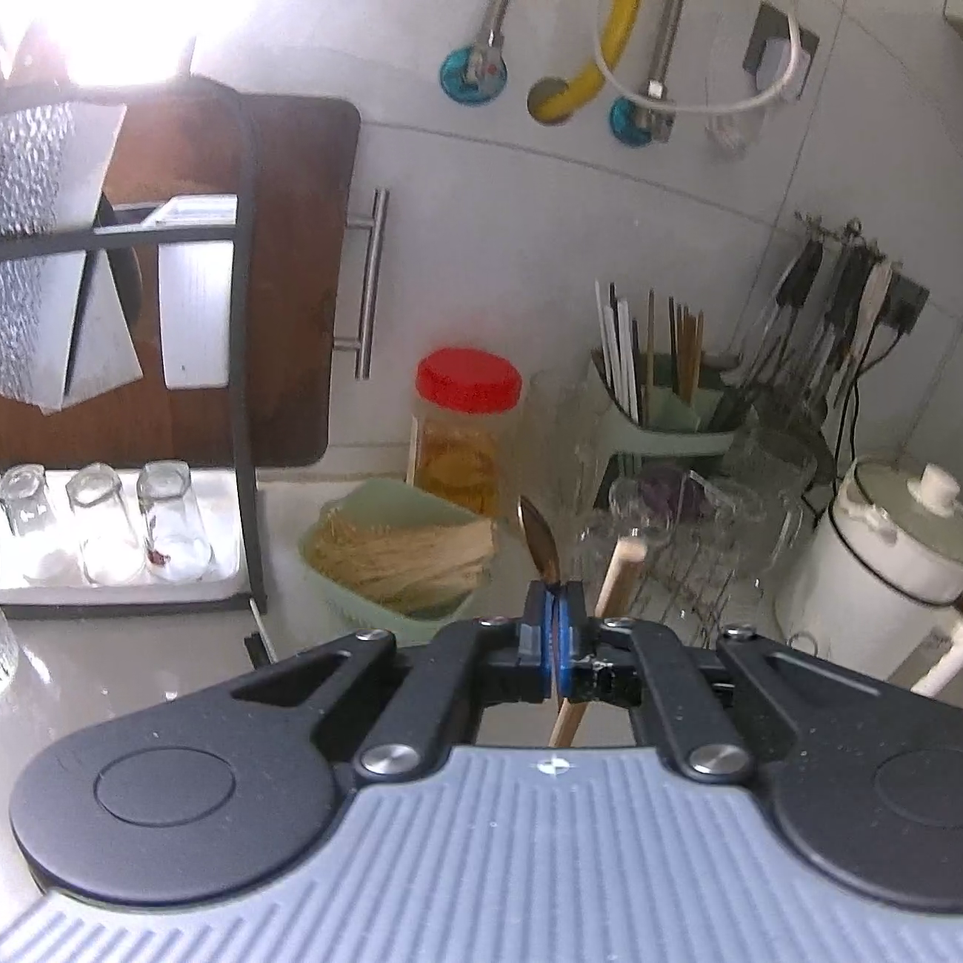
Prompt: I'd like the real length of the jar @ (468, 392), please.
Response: About 140 millimetres.

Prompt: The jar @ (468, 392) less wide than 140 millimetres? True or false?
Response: True.

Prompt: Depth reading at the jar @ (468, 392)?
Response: About 456 millimetres.

